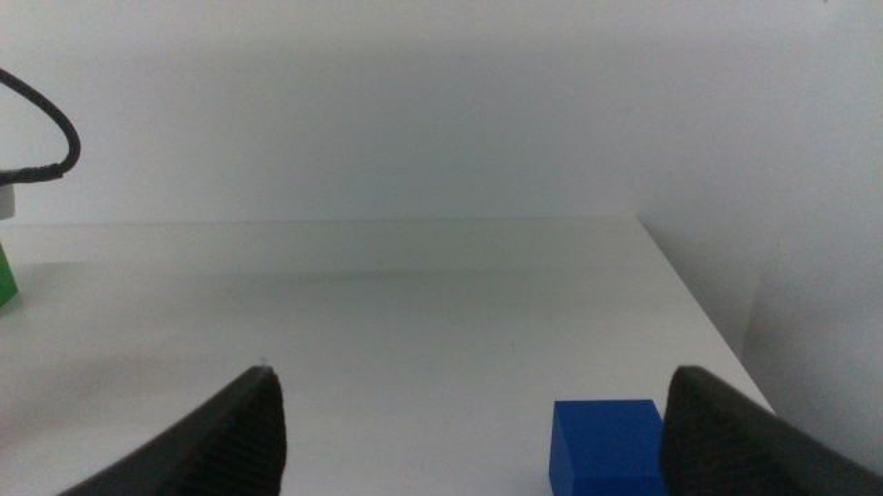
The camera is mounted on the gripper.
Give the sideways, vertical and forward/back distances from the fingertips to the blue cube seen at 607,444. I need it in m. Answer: Right 0.069 m, then down 0.107 m, then forward 0.135 m
